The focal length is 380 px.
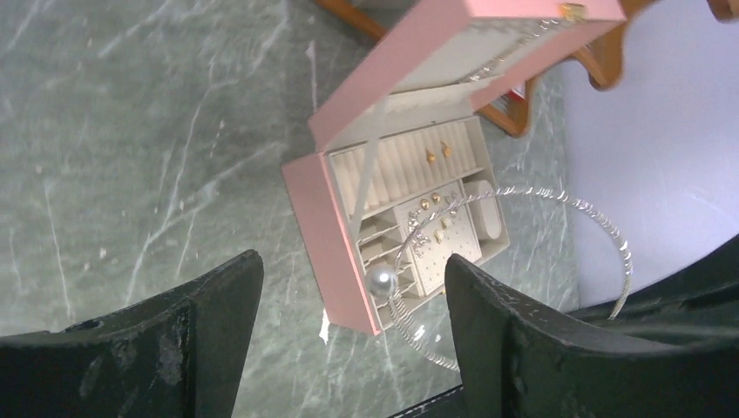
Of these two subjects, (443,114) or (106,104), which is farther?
(443,114)

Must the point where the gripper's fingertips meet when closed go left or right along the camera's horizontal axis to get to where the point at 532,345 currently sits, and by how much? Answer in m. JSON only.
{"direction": "right", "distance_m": 0.036}

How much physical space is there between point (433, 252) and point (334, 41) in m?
0.264

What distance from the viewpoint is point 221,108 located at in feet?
1.136

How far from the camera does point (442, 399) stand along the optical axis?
49.5 centimetres

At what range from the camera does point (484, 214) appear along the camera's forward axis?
44.1cm

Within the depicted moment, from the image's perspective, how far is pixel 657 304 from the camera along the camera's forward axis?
18.0 cm

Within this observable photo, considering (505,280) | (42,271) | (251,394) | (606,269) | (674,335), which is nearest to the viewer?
(674,335)

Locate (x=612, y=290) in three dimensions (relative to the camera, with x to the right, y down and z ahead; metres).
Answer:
(0.501, 0.163, 0.767)

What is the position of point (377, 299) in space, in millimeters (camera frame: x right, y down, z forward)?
(9, 82, 352)

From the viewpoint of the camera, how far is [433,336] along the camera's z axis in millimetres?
494

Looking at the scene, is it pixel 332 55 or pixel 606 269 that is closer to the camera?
pixel 332 55

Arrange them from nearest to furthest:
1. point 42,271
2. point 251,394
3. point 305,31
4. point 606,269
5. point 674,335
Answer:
point 674,335 → point 42,271 → point 251,394 → point 305,31 → point 606,269

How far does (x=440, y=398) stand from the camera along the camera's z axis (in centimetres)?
49.4

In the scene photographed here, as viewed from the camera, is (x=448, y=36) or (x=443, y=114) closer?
(x=448, y=36)

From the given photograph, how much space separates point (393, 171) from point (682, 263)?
0.639 meters

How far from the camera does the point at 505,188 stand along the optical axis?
62.6 centimetres

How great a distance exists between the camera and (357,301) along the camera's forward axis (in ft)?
1.121

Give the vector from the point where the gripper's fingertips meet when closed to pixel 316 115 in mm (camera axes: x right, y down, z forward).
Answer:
(-36, -95, 154)

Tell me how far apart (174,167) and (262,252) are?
0.108 meters

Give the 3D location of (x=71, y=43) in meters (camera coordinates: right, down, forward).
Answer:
(-0.224, -0.127, 0.281)

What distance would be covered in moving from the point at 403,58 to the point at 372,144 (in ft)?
0.215

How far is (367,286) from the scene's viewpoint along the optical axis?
338mm

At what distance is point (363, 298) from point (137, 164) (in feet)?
0.715

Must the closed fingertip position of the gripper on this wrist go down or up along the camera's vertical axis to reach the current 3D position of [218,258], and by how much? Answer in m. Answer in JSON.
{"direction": "down", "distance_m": 0.024}

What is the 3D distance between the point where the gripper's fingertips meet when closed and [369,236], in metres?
0.198

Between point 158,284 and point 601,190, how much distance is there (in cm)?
82.3
